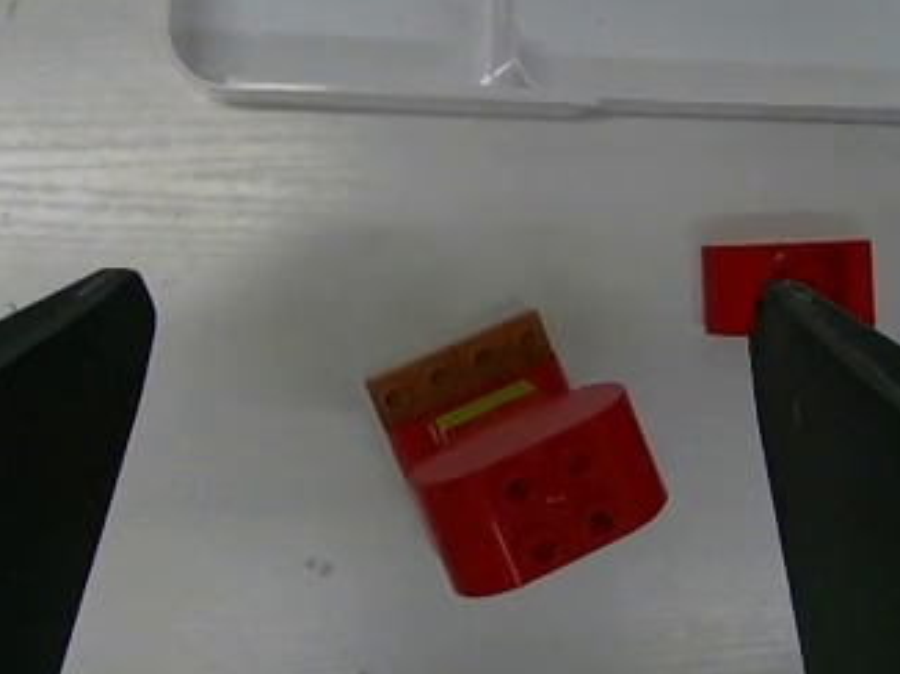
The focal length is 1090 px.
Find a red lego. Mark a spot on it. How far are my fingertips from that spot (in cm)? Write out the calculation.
Where the fingertips would meet: pixel (436, 300), depth: about 14.9 cm
Red lego: pixel (531, 470), depth: about 27.0 cm
Forward = object depth - fingertip depth = 27.0 - 14.9 = 12.1 cm
Right of the fingertips: about 1.9 cm
Down from the fingertips: about 5.6 cm
Total distance = sqrt(forward^2 + right^2 + down^2) = sqrt(12.1^2 + 1.9^2 + 5.6^2) = 13.5 cm
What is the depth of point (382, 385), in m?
0.362
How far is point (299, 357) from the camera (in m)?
0.365
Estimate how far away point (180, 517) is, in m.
0.356
